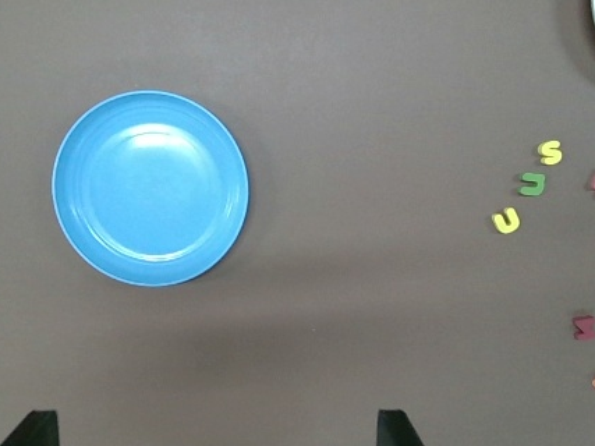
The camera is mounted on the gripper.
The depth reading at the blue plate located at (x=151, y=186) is 0.550 m.
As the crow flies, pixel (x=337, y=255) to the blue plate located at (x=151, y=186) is 0.210 m.
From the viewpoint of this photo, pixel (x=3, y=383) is 0.573 m away.
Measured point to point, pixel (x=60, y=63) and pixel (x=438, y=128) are 0.395 m apart.
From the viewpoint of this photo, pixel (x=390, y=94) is 0.564 m away.
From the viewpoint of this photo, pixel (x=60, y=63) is 0.530 m away.
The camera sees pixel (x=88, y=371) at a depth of 0.579 m.
